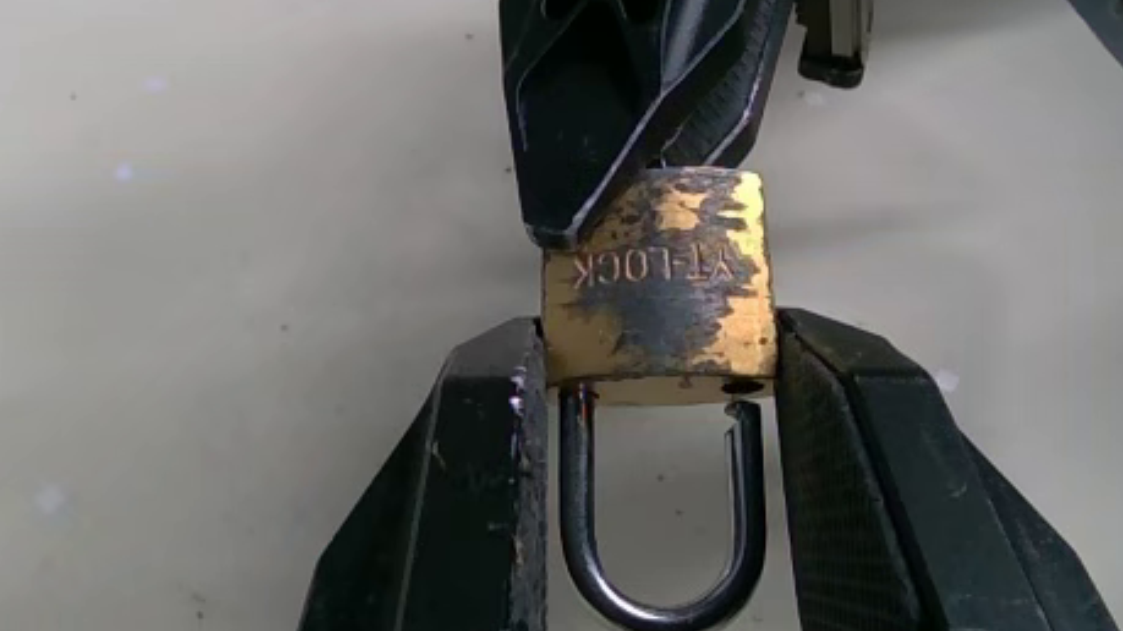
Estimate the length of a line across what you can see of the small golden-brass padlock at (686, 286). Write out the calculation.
Real span ≈ 2.3 cm
Edge pixels: (544, 286), (771, 286)
Span in pixels = 771 − 544 = 227 px
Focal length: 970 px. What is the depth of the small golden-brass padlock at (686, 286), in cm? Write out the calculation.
Distance = focal length × real span / span in pixels = 970 × 2.3 / 227 = 9.8 cm
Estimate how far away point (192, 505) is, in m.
0.18
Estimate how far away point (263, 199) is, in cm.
23.0
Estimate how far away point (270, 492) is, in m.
0.18
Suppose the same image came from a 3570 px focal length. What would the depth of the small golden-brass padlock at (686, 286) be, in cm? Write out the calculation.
Distance = focal length × real span / span in pixels = 3570 × 2.3 / 227 = 36.2 cm
